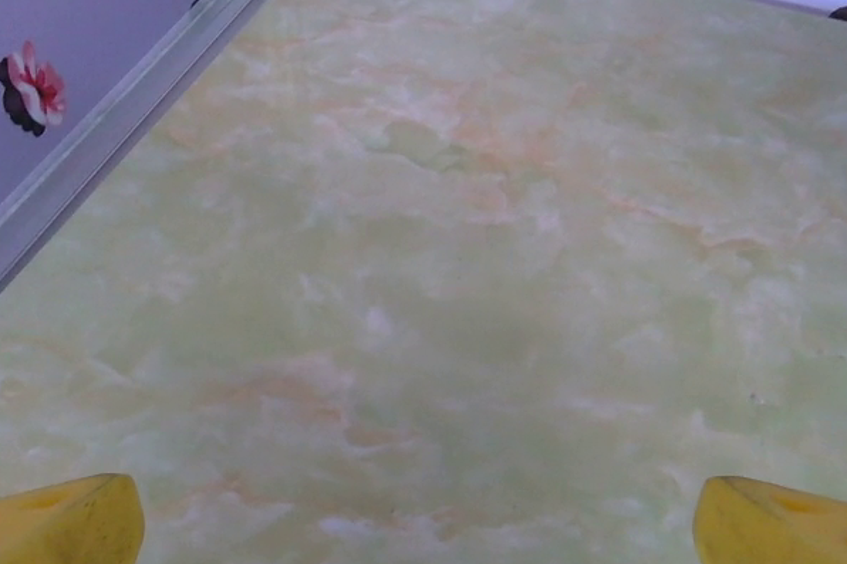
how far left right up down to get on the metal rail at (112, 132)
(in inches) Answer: left 6.3; up 0.2
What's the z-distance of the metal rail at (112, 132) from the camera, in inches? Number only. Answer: 11.4
